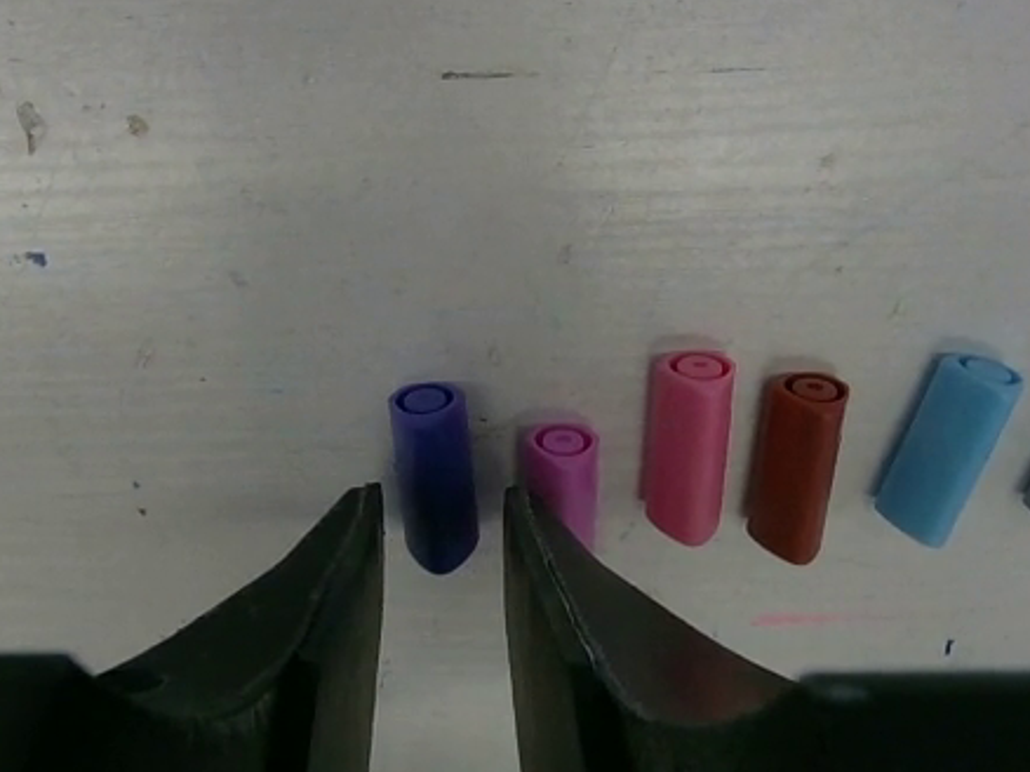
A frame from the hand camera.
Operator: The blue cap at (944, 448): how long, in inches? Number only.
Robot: 1.2
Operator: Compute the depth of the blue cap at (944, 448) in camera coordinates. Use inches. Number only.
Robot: 5.8
